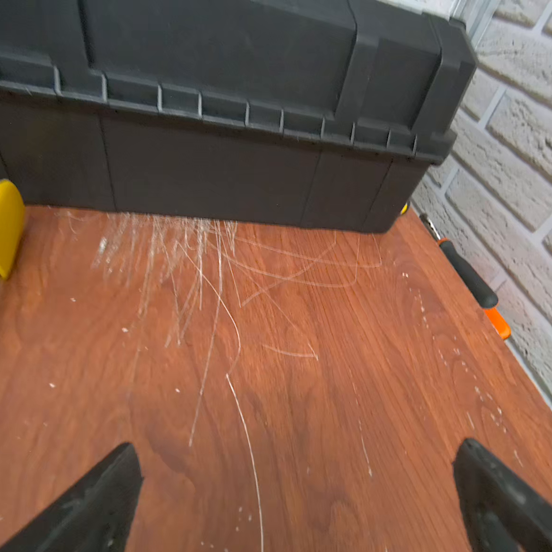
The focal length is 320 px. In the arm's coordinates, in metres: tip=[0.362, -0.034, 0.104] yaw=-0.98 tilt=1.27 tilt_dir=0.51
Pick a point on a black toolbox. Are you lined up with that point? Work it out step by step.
Black toolbox: pixel (262, 111)
Going straight down, the gripper lands at: (257, 526)
Offset right in the image ≈ -0.034 m
Offset up in the image ≈ 0.210 m
Image right, in the arm's axes = (cos(yaw), sin(yaw)) = (cos(-0.98), sin(-0.98)) = (0.557, -0.830)
Image up, in the arm's axes = (-sin(yaw), cos(yaw)) = (0.830, 0.557)
Move = offset right × image right + offset up × image up = -0.034 × (0.557, -0.830) + 0.210 × (0.830, 0.557) = (0.155, 0.145) m
Goal = tip + move = (0.362, -0.034) + (0.155, 0.145) = (0.517, 0.111) m
Distance to move = √(0.155² + 0.145²) = 0.212 m
Lined up (within 0.02 m)? 0.212 ≥ 0.02, so no
